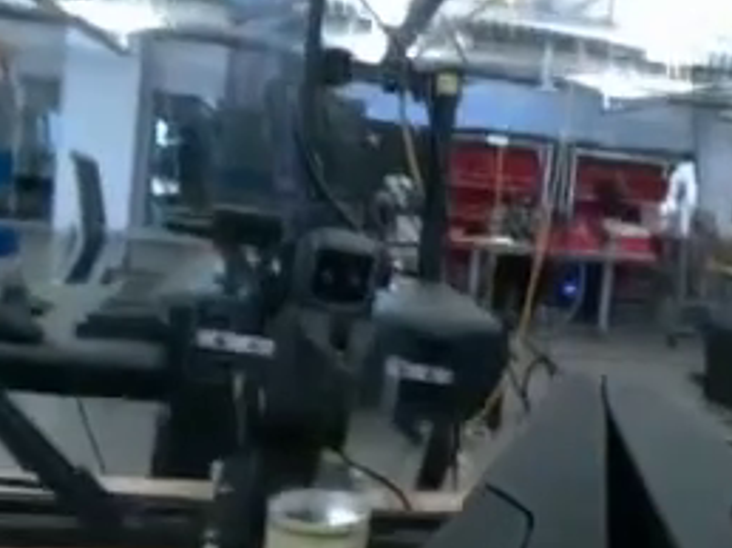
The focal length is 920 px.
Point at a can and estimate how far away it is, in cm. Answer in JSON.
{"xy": [319, 518], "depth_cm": 59.8}
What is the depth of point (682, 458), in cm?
8.0
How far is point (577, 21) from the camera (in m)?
4.701
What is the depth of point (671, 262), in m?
4.773
